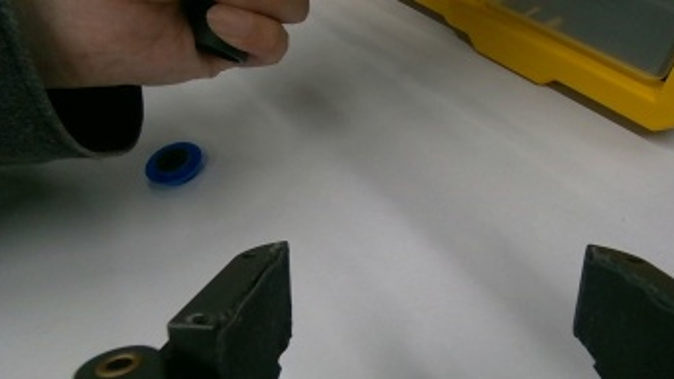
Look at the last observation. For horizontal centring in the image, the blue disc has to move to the right.
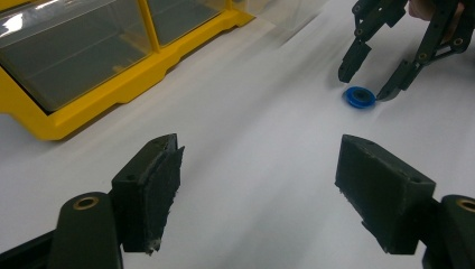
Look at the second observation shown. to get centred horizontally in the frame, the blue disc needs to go left.
